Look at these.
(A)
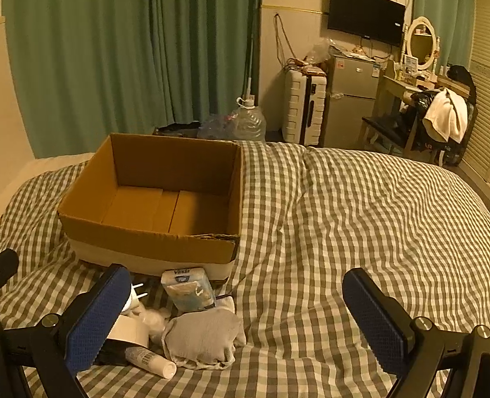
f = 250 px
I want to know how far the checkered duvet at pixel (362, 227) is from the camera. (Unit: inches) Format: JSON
{"estimate_in": 17.2}
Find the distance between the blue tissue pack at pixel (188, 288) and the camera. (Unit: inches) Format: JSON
{"estimate_in": 11.7}
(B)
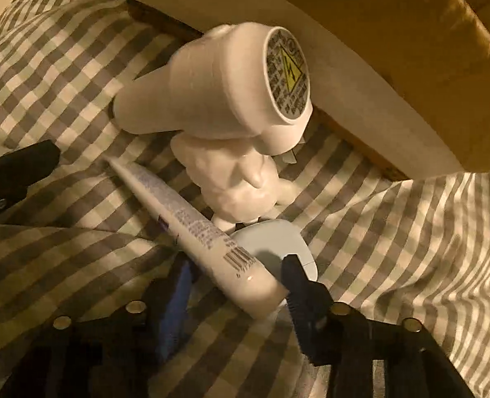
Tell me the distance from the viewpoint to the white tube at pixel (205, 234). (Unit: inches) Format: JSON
{"estimate_in": 4.2}
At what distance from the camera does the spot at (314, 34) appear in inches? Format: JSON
{"estimate_in": 3.7}
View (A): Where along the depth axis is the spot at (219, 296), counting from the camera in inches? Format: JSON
{"estimate_in": 13.7}
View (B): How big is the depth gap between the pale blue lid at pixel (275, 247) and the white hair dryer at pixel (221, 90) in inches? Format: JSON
{"estimate_in": 2.2}
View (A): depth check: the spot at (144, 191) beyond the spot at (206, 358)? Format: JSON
{"estimate": true}
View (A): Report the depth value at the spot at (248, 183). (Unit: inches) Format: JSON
{"estimate_in": 19.9}
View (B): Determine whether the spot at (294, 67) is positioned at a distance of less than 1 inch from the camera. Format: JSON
{"estimate": false}
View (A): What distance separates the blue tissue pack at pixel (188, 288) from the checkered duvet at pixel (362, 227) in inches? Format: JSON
{"estimate_in": 12.8}
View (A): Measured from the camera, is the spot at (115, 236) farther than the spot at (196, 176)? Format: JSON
{"estimate": false}
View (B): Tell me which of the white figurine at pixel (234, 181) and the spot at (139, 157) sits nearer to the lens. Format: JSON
{"estimate": "white figurine at pixel (234, 181)"}
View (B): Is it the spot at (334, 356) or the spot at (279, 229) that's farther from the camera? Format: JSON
{"estimate": "spot at (279, 229)"}
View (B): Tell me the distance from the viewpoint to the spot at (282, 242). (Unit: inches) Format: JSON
{"estimate_in": 5.2}
